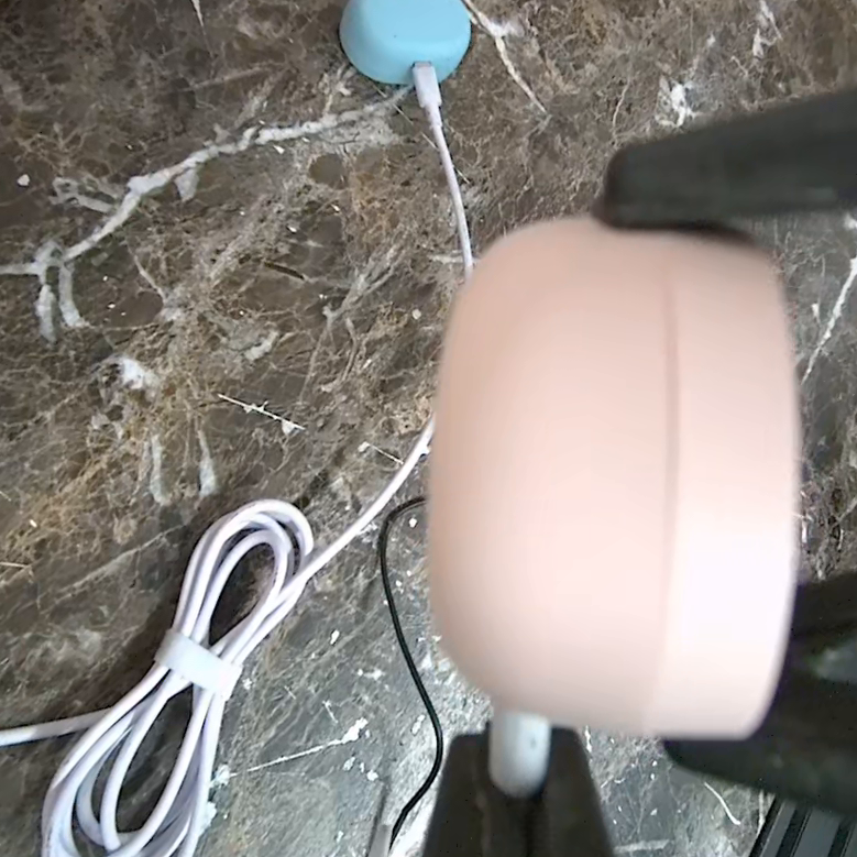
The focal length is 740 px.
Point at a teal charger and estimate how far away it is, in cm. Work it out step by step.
Pixel: (406, 17)
Edges: (340, 30), (470, 30)
Apparent size = 470 - 340 = 130 px
Real size ≈ 5.9 cm
Depth = focal length · real size / apparent size = 740 · 5.9 / 130 = 33.6 cm
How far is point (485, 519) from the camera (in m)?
0.054
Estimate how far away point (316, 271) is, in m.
0.316
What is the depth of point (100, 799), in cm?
24.1
